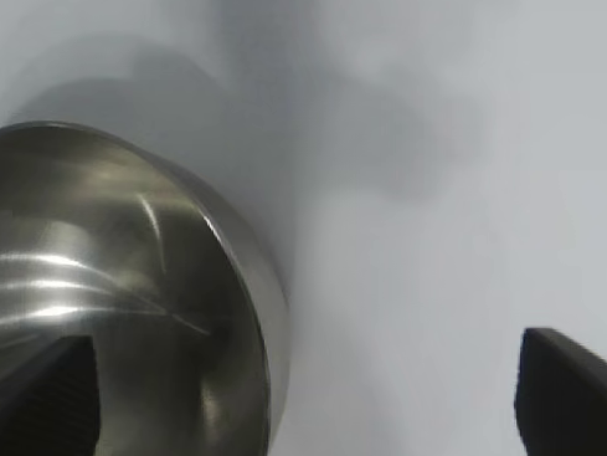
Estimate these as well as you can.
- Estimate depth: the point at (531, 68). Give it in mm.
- 287 mm.
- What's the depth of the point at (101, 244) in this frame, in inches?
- 14.0 in.
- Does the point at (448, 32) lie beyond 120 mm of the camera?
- Yes.
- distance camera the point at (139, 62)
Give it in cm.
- 35.7 cm.
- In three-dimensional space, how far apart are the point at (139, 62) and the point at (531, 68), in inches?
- 8.2 in.
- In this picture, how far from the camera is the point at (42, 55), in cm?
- 38.0 cm.
